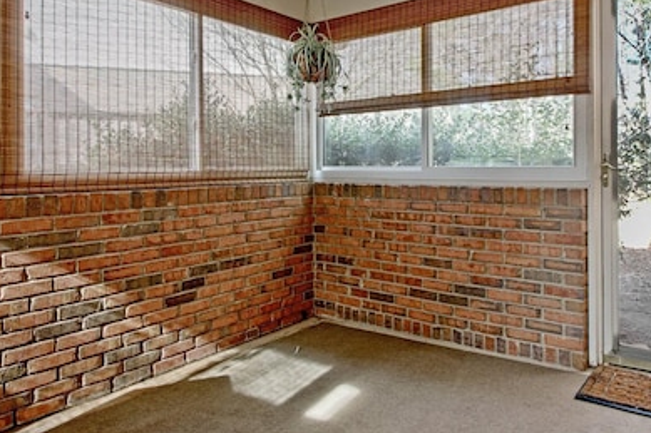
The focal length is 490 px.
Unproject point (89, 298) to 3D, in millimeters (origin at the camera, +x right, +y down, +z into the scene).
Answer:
(-1206, 413, 2702)

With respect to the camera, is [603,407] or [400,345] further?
[400,345]

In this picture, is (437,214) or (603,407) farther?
(437,214)

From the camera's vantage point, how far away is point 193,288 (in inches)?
125

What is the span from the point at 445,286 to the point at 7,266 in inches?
96.2

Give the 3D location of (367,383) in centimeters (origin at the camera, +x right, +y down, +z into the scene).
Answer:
(25, 92, 277)

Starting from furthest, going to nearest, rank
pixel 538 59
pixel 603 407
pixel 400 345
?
pixel 400 345 > pixel 538 59 > pixel 603 407

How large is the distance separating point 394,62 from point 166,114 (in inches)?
62.9

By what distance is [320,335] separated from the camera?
11.8 feet

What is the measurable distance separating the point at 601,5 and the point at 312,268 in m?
2.74

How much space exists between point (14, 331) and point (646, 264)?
332 cm

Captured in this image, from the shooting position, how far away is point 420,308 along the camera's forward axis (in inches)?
135

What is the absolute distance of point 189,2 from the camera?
10.1 ft

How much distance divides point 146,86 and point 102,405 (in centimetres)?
173

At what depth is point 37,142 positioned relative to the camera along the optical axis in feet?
8.32

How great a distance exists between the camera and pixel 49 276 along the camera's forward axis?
2550mm

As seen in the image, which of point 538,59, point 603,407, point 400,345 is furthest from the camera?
point 400,345

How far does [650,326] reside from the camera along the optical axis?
2.76 meters

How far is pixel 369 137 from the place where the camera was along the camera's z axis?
3.71 meters

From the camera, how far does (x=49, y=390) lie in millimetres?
2591

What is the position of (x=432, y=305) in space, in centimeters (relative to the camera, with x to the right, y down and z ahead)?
(75, 60, 336)

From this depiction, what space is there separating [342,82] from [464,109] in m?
1.04
